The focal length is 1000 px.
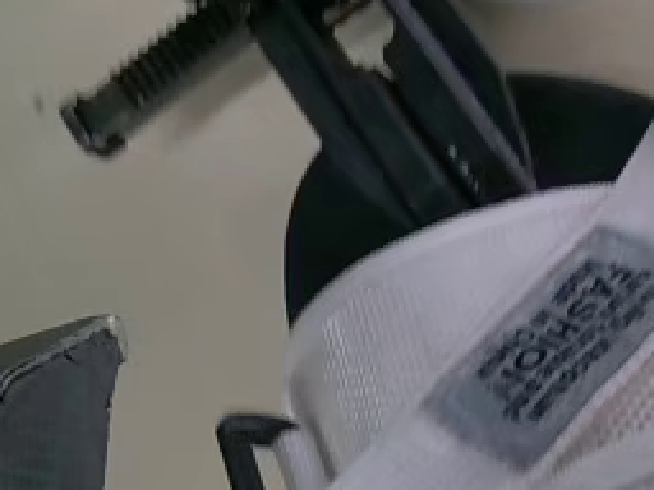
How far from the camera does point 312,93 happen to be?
16.5cm

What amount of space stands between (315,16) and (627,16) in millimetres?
81

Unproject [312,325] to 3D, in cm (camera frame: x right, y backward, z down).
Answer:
(-0.2, -15.0, 1.2)

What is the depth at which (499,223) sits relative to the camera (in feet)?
0.456

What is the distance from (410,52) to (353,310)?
4.3cm

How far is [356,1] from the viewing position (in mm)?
164

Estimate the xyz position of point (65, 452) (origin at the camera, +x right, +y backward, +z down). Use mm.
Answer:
(-22, -87, 18)

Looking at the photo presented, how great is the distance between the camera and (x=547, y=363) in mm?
118

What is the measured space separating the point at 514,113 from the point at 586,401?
6.0 cm

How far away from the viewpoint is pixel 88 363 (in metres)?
0.095

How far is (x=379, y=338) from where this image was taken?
0.140 m

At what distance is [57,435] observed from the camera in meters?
0.085

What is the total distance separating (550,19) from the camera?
0.703 ft

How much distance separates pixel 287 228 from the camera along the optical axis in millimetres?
202

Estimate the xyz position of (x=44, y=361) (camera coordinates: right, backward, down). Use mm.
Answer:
(-23, -85, 10)
